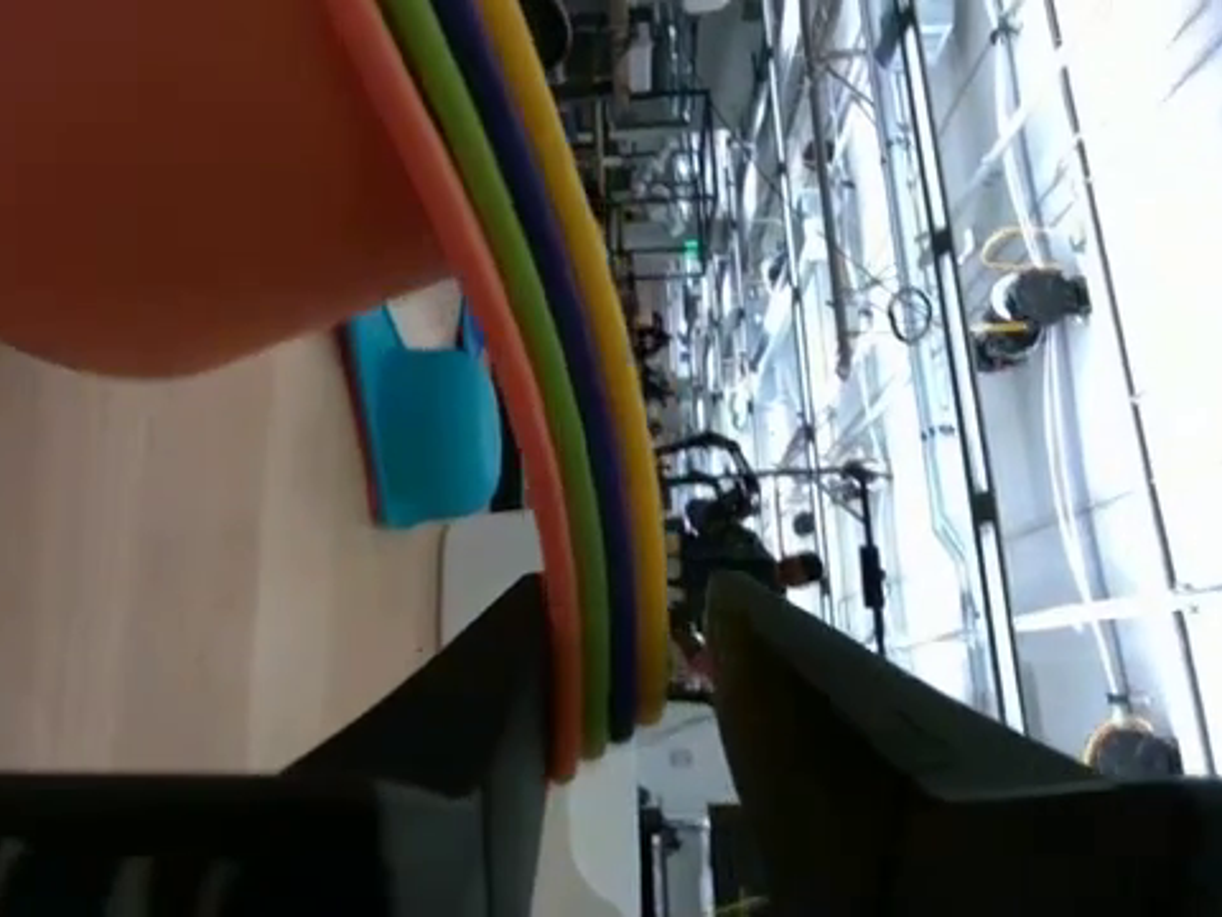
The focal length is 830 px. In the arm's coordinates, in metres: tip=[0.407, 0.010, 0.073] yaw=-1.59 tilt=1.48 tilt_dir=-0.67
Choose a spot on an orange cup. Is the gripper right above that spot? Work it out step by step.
Orange cup: pixel (105, 166)
Where the gripper would land: (49, 634)
Offset right in the image ≈ -0.064 m (as if seen from straight overhead; perspective puts the point's pixel right of the landing spot)
Offset up in the image ≈ 0.014 m
Image right, in the arm's axes = (cos(yaw), sin(yaw)) = (cos(-1.59), sin(-1.59)) = (-0.019, -1.000)
Image up, in the arm's axes = (-sin(yaw), cos(yaw)) = (1.000, -0.019)
Move = offset right × image right + offset up × image up = -0.064 × (-0.019, -1.000) + 0.014 × (1.000, -0.019) = (0.015, 0.064) m
Goal = tip + move = (0.407, 0.010) + (0.015, 0.064) = (0.422, 0.074) m
Length of the move = √(0.015² + 0.064²) = 0.066 m
Lined up (within 0.02 m)? 0.066 ≥ 0.02, so no
